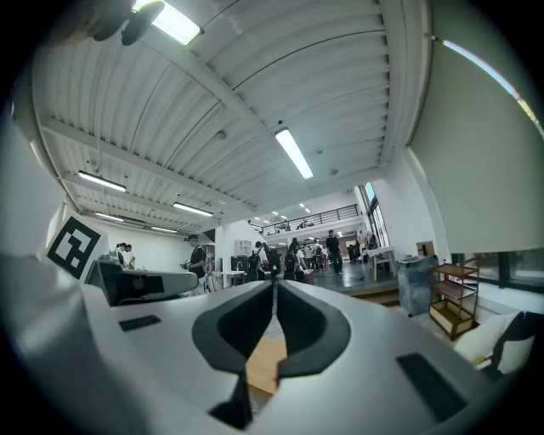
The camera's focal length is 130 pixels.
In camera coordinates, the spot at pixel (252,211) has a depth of 13 ft.
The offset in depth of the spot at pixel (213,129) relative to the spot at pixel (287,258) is -4 ft.
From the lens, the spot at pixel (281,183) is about 10 ft away.
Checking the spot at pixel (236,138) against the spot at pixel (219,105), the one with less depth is the spot at pixel (219,105).
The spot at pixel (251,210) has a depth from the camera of 13 ft.
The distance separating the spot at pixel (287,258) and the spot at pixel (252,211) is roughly 7 ft.
